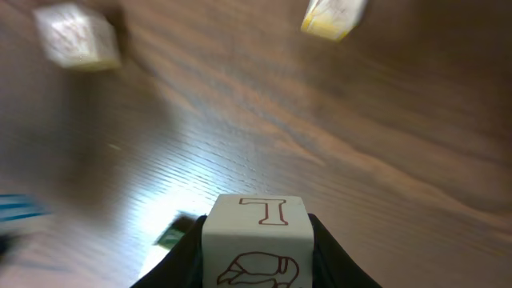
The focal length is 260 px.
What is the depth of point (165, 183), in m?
0.208
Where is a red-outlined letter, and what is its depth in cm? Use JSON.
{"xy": [274, 218], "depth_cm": 7.5}
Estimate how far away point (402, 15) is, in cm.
17.3
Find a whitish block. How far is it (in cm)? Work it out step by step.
Position in the image: (258, 241)
Endpoints: (202, 241), (313, 241)
Apparent size = 313 − 202 = 111 px
Physical size ≈ 3.0 cm
Depth = focal length × physical size / apparent size = 260 × 3.0 / 111 = 7.0 cm
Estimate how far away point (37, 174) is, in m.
0.215
